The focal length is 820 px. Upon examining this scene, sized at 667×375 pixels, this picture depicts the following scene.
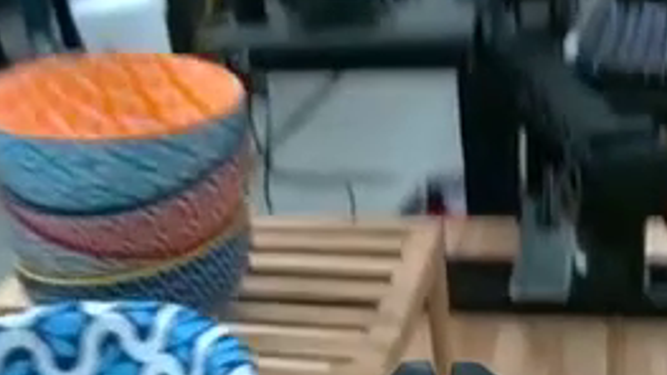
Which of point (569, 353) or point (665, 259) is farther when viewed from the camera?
point (665, 259)

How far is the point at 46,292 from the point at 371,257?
185 mm

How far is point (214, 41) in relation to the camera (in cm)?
121.0

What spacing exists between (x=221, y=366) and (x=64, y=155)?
118 mm

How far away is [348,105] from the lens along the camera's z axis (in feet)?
13.807

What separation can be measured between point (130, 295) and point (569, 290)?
43.7cm

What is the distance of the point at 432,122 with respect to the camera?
150.56 inches

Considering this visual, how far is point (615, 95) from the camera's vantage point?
1.015 metres

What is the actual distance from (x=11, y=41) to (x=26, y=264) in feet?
14.594

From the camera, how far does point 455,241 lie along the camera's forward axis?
2.715 ft

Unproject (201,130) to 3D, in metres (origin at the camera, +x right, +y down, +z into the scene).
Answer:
(-0.055, -0.023, 0.353)

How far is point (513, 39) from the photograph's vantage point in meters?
0.798

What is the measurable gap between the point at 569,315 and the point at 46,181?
48.5 cm

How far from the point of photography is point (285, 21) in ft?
3.975

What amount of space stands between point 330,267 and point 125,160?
0.556ft

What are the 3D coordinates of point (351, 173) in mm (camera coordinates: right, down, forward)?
(77, -52, 3408)

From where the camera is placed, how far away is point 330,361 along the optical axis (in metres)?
0.388

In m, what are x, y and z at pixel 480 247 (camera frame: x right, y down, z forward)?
(0.146, 0.060, 0.807)

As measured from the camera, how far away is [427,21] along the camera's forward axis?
112.5cm
